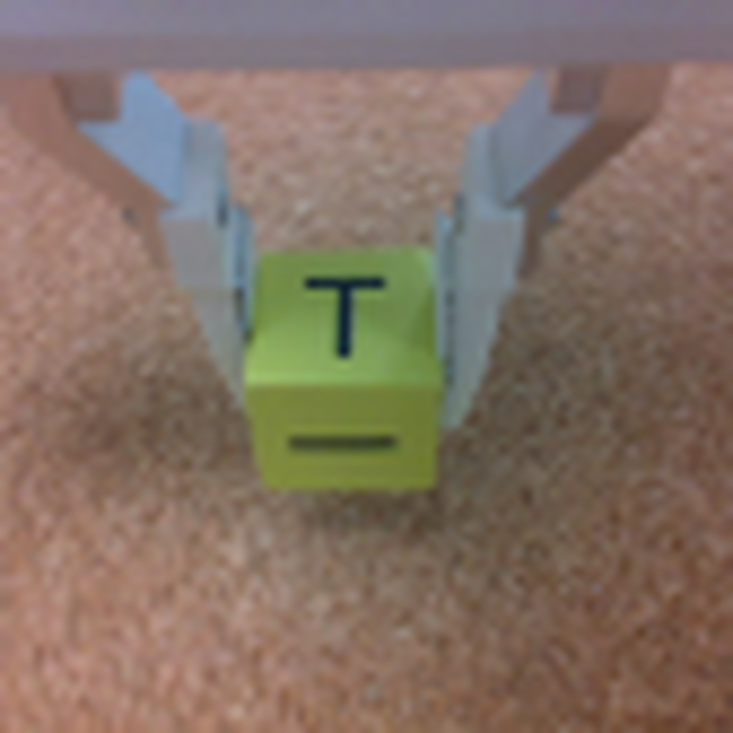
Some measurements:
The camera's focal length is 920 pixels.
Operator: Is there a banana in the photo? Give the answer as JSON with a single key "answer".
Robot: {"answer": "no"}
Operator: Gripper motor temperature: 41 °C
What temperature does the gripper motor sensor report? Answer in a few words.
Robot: 41 °C
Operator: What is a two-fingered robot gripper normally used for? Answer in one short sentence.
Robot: It is used for grasping and holding objects.
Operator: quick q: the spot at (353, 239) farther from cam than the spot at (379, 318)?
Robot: Yes.
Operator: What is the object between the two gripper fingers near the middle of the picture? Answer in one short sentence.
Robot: It is a yellow-green cube with dark markings on it.
